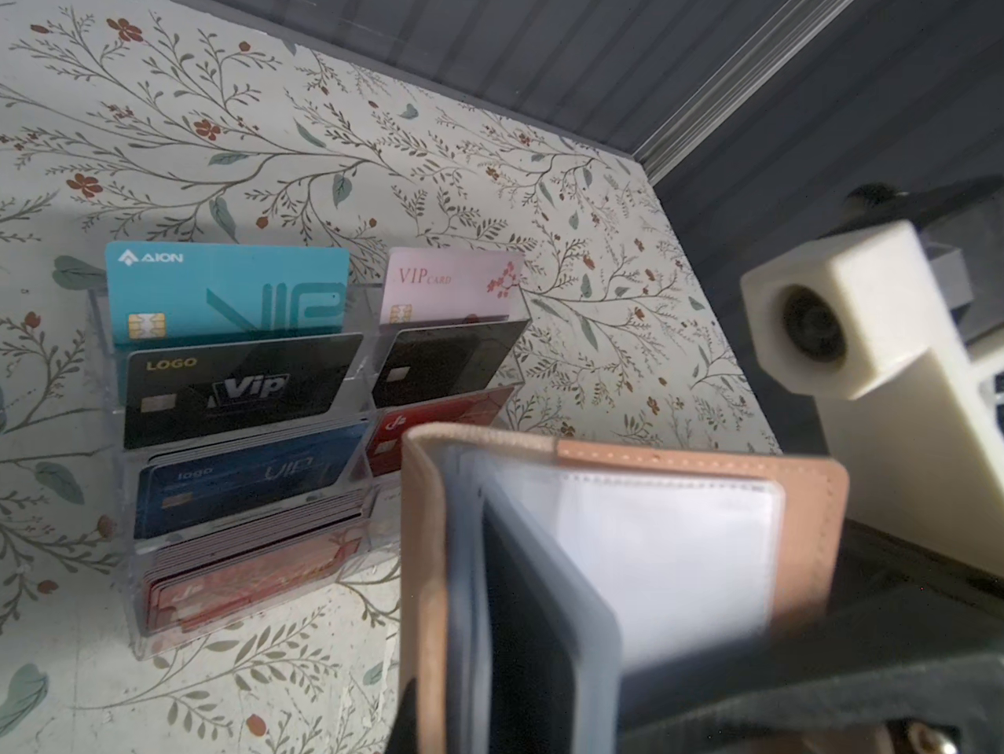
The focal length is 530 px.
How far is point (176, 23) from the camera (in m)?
0.363
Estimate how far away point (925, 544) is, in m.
0.134
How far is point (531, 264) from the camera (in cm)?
48.4
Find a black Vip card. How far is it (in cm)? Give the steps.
Pixel: (195, 391)
Opposite edges: (125, 400), (343, 378)
Span in the image = sqrt((343 - 125)^2 + (400 - 378)^2) = 219 px
Physical span ≈ 8.3 cm
Distance from the camera = focal length * physical span / span in the image = 530 * 8.3 / 219 = 20.1 cm
